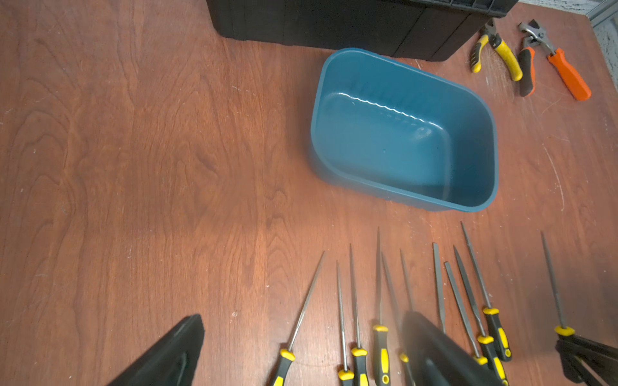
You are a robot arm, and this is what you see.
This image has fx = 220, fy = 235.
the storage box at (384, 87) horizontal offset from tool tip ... Right 11.3 centimeters.
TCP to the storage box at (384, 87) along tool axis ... 27.8 centimeters.
